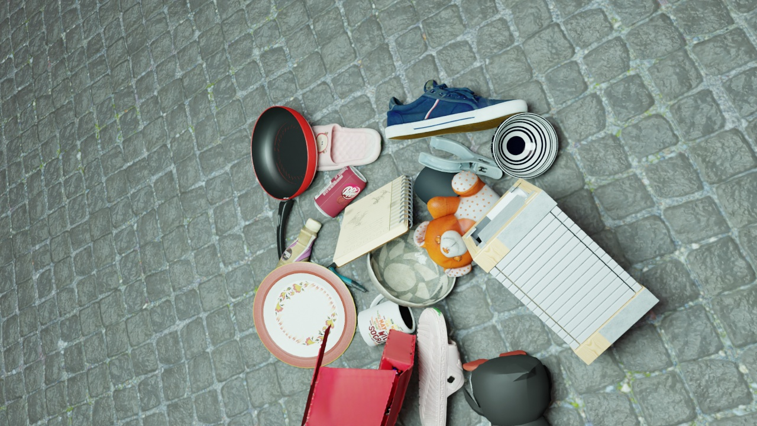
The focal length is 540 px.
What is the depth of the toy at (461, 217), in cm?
98.5
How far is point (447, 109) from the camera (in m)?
1.03
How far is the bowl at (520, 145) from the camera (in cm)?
102.2
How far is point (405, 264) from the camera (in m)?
1.01
